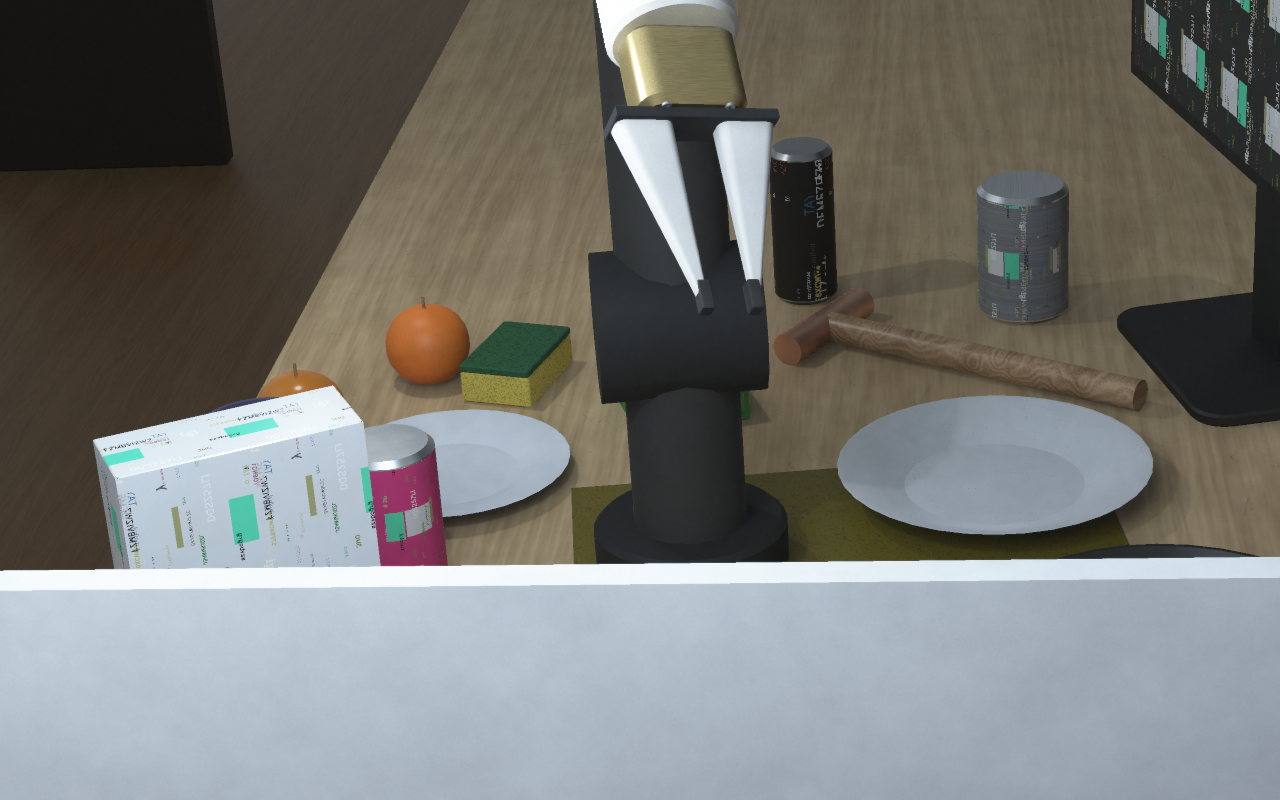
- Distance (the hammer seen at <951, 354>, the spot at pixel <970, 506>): 0.2 m
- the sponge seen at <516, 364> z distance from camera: 2.1 m
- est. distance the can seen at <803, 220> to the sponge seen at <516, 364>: 0.3 m
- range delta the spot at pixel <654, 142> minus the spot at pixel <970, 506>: -0.6 m
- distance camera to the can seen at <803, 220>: 2.2 m
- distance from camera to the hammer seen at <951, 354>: 2.1 m
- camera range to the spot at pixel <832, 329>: 2.2 m
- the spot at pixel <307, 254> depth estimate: 4.5 m
